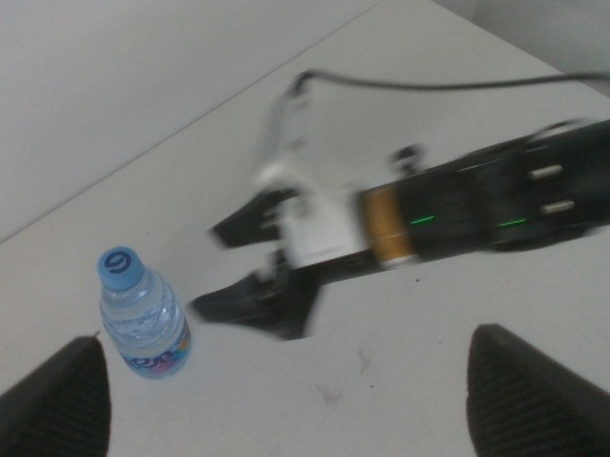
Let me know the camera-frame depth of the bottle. 47.5 cm
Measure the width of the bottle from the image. 6.0 cm
